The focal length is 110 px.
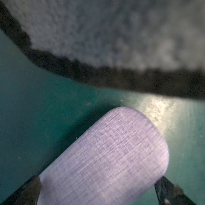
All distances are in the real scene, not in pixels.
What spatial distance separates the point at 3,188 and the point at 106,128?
14.4cm

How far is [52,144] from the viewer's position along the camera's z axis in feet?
0.394

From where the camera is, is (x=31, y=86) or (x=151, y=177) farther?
(x=31, y=86)

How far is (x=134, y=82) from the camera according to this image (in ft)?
0.370

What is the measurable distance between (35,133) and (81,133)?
1.90 inches

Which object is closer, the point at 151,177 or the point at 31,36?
the point at 151,177

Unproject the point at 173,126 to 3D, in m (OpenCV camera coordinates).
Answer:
(0.073, 0.023, 0.120)

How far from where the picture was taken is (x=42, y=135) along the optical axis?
4.68 inches

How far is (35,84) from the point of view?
0.112 m

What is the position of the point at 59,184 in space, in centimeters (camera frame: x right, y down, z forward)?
(-3.3, 6.0, 8.7)

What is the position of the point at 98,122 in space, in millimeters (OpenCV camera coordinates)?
(-3, 14, 91)

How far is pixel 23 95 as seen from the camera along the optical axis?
113 mm

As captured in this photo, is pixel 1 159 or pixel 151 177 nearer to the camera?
pixel 151 177

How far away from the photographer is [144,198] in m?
0.130

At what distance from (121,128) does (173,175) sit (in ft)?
0.310

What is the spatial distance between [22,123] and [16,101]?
0.074 ft

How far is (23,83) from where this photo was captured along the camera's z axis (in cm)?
11.1

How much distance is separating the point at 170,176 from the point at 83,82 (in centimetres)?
13.4

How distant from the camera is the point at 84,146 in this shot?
0.088 m

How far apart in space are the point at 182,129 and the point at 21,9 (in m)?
0.189

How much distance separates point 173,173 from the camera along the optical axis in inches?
5.02
